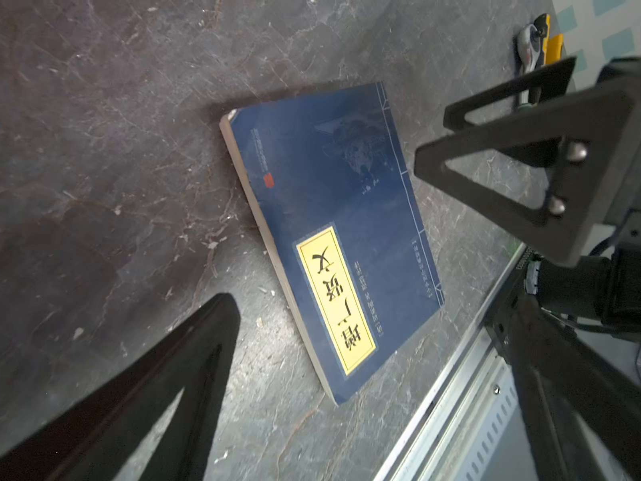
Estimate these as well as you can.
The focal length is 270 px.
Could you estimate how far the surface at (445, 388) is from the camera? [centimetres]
~27 cm.
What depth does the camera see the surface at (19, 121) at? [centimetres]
~13 cm.
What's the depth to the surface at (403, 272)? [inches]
~8 in.
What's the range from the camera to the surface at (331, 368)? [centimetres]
~18 cm.
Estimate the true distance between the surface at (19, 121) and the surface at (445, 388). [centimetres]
~36 cm.
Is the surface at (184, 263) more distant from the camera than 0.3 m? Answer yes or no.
No.
